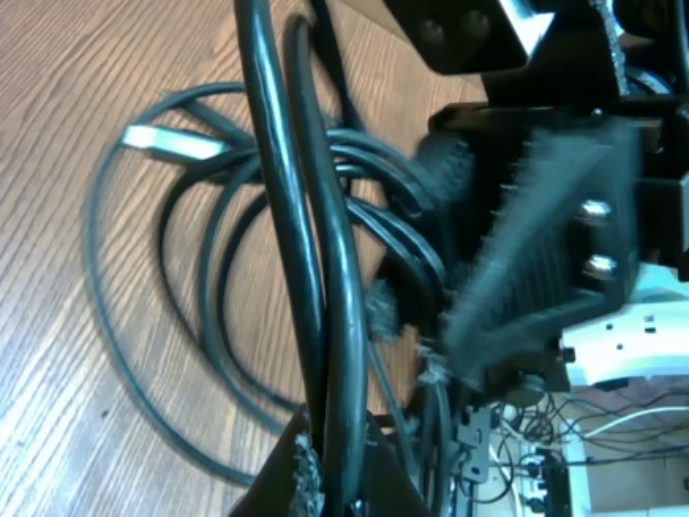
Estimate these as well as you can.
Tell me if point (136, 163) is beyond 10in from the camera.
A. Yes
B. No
A
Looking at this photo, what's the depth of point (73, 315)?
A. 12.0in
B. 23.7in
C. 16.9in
C
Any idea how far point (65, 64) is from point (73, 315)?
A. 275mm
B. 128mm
A
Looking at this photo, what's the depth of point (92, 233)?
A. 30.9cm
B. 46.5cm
B
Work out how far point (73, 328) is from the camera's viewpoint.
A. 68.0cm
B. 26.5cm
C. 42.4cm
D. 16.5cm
C
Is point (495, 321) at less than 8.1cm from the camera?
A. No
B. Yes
A
